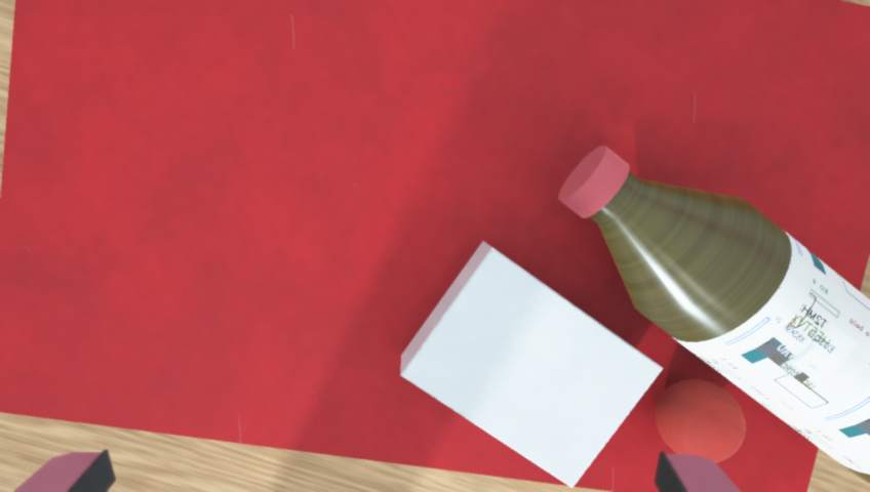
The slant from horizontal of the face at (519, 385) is 0°.
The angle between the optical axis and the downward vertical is 7°.
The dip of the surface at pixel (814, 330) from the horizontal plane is 0°.
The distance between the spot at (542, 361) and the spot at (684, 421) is 75 millimetres.
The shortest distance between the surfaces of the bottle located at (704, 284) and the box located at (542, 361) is 14 millimetres.
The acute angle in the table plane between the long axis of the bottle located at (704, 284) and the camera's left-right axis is 36°.
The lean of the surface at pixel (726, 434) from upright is 81°.
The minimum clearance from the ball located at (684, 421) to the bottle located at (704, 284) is 6 millimetres.
